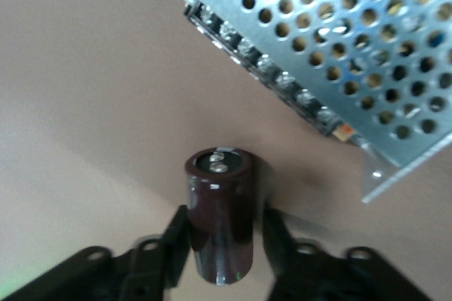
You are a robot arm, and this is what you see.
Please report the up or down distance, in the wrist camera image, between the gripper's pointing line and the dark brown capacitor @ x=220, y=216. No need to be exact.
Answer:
24 mm up
